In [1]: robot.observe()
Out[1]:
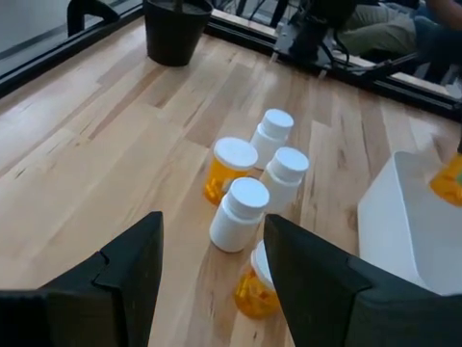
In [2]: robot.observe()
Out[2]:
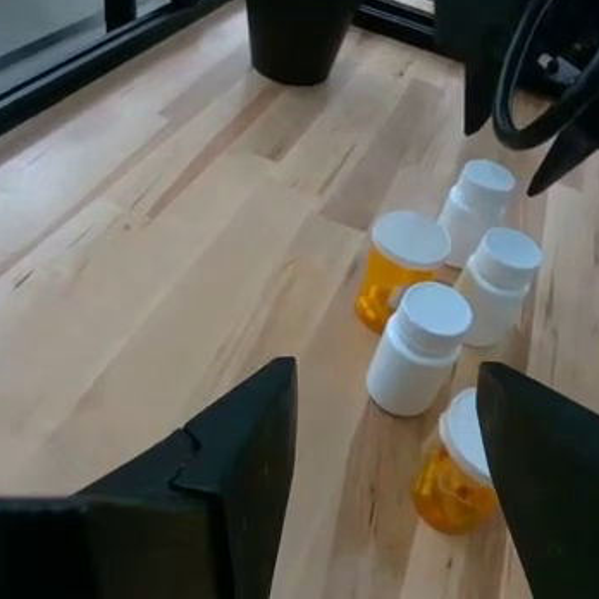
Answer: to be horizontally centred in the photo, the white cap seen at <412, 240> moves left.
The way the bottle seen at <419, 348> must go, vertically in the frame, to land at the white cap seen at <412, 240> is up.
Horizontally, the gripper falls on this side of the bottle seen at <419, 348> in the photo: left
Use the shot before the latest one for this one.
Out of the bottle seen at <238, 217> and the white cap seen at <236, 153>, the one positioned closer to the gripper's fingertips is the bottle.
